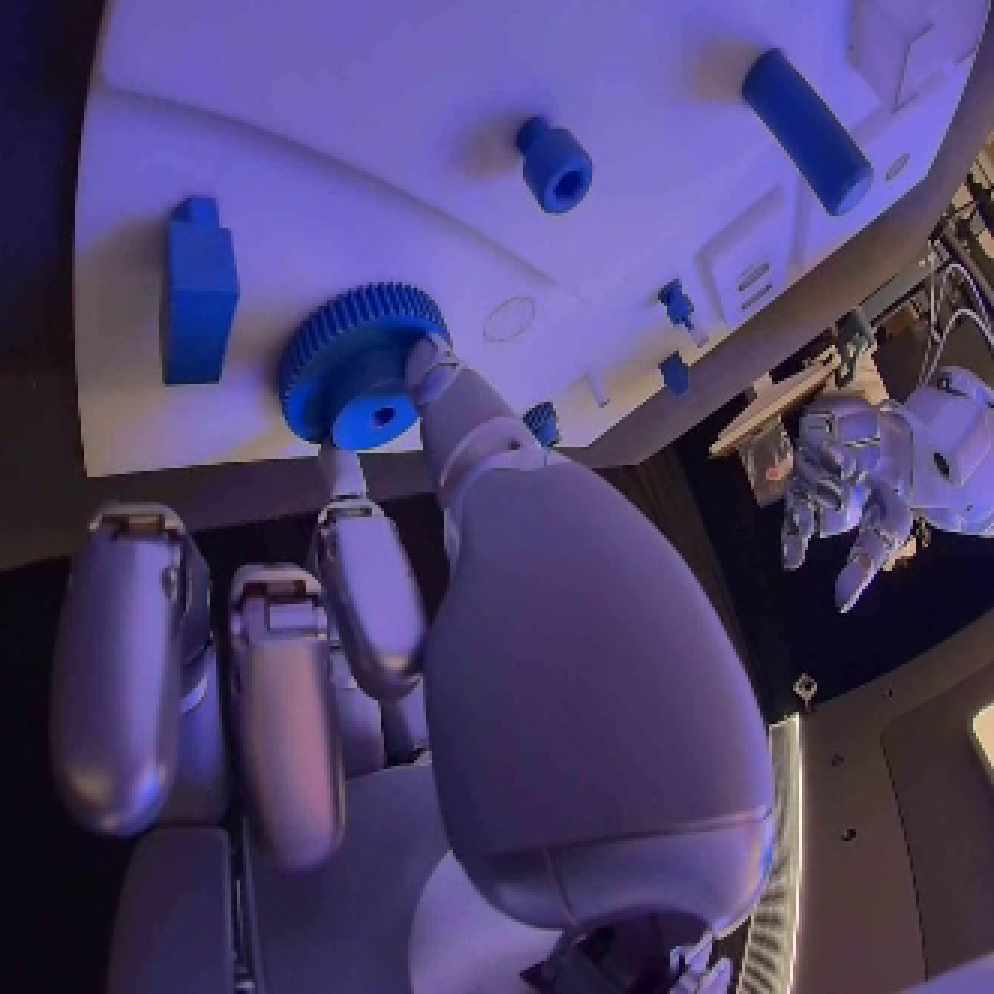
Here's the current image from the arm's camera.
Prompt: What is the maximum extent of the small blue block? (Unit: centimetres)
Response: 3.1

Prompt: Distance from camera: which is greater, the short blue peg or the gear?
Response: gear

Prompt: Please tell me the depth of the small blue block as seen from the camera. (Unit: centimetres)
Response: 5.6

